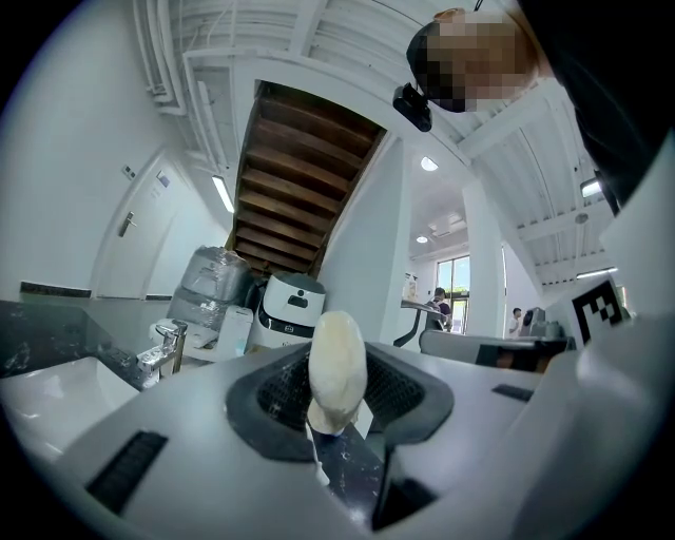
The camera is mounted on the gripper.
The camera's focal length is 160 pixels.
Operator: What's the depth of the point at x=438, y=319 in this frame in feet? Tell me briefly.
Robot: 3.8 ft or so.
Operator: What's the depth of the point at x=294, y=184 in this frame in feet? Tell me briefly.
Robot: 5.3 ft or so.
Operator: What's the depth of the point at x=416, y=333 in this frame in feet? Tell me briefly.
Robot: 3.5 ft or so.
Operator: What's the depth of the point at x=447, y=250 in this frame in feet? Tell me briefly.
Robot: 22.5 ft or so.
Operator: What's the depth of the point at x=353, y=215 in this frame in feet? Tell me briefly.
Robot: 5.9 ft or so.
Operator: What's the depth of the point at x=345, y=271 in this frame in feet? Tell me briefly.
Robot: 4.7 ft or so.
